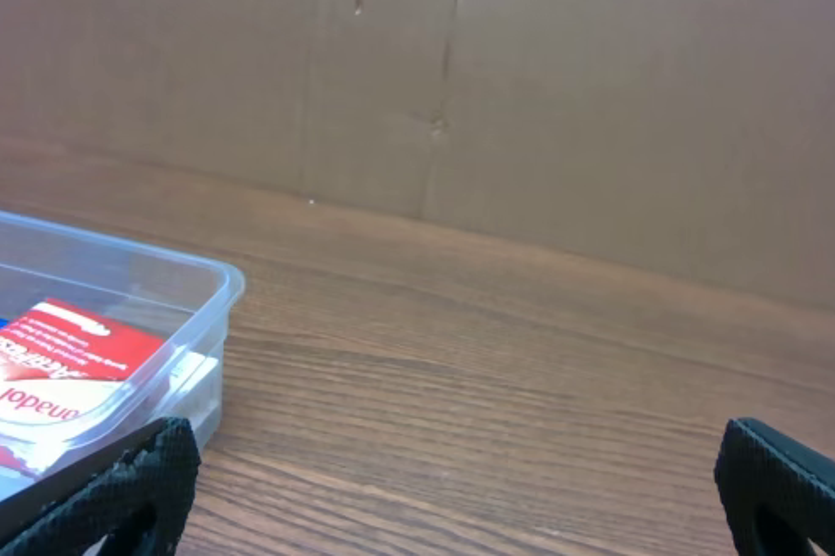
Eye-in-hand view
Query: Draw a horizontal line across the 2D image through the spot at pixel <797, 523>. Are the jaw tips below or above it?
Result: above
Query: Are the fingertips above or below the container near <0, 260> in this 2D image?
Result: below
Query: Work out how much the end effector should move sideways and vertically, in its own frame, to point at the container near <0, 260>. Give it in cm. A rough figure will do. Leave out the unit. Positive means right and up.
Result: -27, -7
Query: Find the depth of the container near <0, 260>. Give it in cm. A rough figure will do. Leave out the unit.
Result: 32
